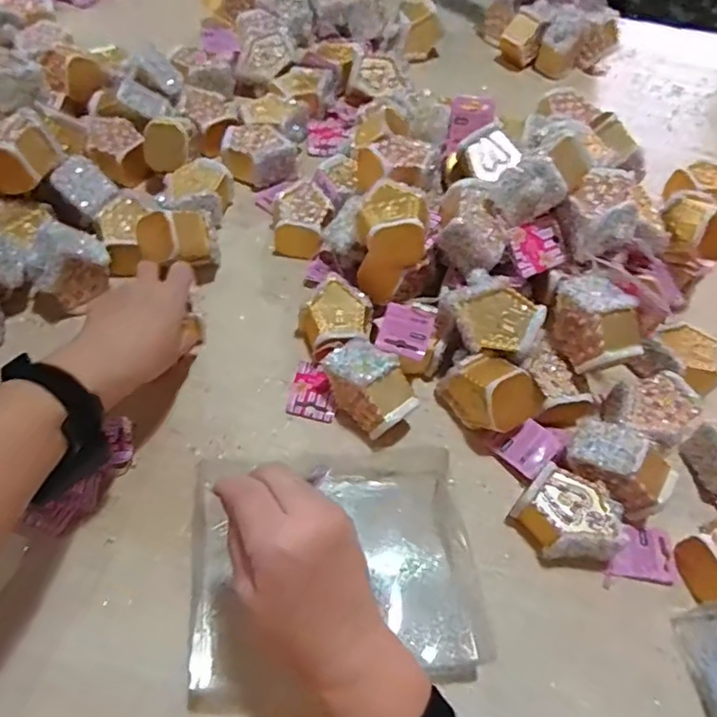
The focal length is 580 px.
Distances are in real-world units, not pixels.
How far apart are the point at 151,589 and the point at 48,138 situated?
45.2 cm

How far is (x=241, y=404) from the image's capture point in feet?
1.727

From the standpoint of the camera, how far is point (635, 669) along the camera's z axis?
17.26 inches

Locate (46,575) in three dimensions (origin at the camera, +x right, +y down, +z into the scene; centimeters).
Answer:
(-24.5, 17.0, 43.0)

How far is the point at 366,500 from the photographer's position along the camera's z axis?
1.621 feet

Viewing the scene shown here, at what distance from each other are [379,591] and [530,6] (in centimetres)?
85.6

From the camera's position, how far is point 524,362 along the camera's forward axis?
541mm

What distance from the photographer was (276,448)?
20.08 inches

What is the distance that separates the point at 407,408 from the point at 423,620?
0.171m

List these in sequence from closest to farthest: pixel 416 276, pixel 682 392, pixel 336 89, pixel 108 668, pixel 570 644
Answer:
pixel 108 668, pixel 570 644, pixel 682 392, pixel 416 276, pixel 336 89

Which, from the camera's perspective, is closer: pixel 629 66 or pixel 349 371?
pixel 349 371

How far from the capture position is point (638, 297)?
1.674ft

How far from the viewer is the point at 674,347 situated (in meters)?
0.577

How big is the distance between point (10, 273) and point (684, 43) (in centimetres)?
111.3

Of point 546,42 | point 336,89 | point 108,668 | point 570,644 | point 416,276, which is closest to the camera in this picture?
point 108,668

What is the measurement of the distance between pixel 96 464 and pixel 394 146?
42.9 centimetres

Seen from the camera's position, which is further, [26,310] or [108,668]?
[26,310]

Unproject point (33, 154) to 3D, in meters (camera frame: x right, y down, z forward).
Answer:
(-0.318, -0.198, 0.565)

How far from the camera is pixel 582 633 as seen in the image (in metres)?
0.451

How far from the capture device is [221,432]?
0.511 meters

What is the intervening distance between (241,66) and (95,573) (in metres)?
0.653

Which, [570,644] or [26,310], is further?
[26,310]

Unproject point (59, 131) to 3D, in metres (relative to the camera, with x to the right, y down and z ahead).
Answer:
(-0.329, -0.247, 0.638)
